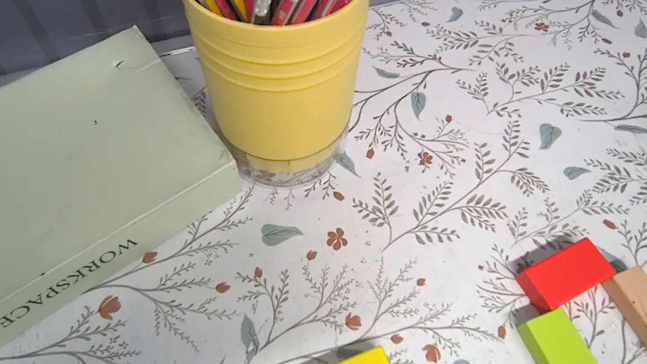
Sharing only one half of the picture, right or left, which half would mostly leave out the red block at 579,267?
=> left
To reach the red block at 579,267 from the image centre, should the gripper move towards or away from the image's left edge?
=> away from
